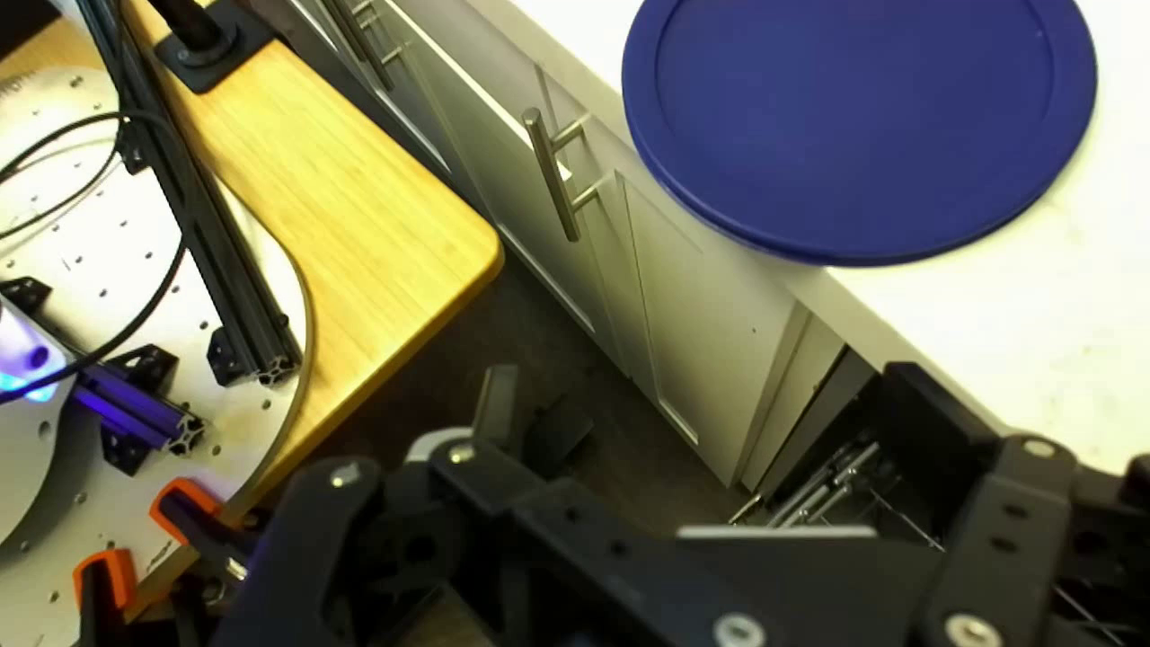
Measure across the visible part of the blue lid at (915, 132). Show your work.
Actual size ≈ 16.9 cm
Endpoints: (632, 132), (1083, 132)
Size in pixels = 1083 - 632 = 451 px
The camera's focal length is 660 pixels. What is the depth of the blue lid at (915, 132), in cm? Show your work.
Distance = focal length * actual size / size in pixels = 660 * 16.9 / 451 = 24.7 cm
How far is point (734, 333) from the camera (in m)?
0.46
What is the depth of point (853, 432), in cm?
49.7
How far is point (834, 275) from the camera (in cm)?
25.1
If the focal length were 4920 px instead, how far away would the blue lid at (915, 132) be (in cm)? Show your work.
Distance = focal length * actual size / size in pixels = 4920 * 16.9 / 451 = 184.4 cm
